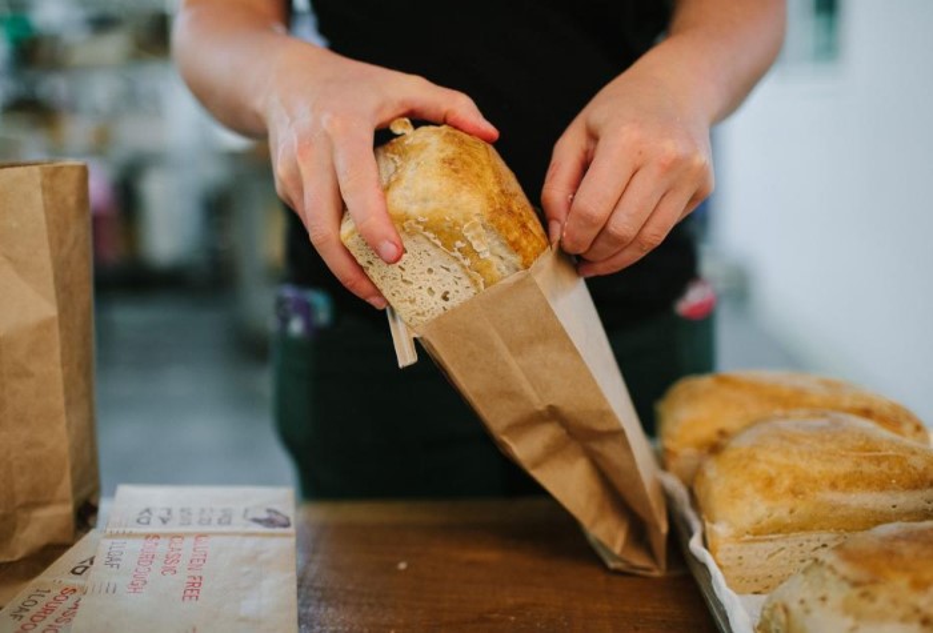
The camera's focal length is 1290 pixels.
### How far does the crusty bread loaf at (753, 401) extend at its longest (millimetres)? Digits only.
201

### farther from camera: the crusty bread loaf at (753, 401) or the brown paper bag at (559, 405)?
crusty bread loaf

